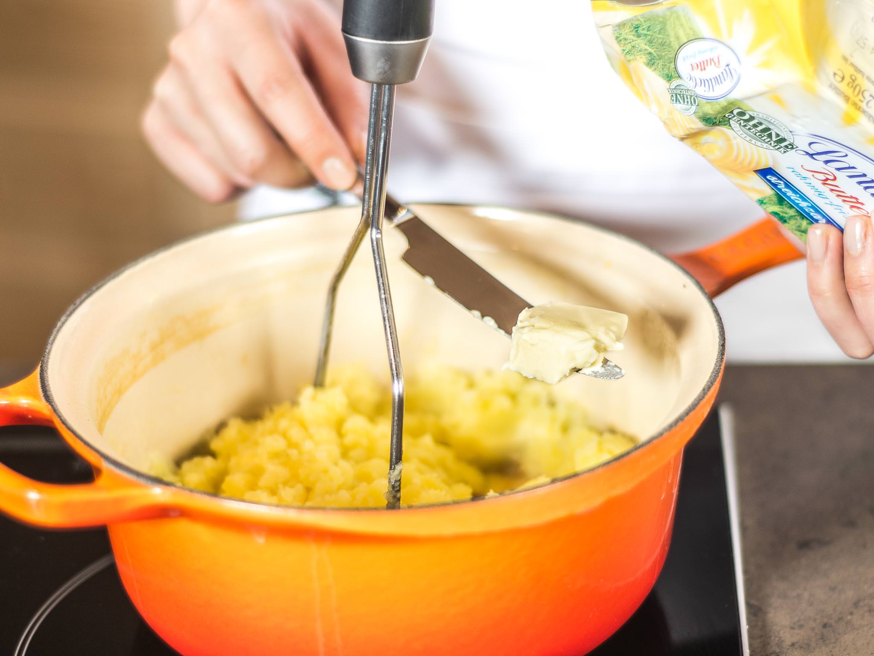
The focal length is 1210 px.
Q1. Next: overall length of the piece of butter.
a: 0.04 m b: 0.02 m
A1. a

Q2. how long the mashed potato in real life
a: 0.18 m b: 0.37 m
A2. a

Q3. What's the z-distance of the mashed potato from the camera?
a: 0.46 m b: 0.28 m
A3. a

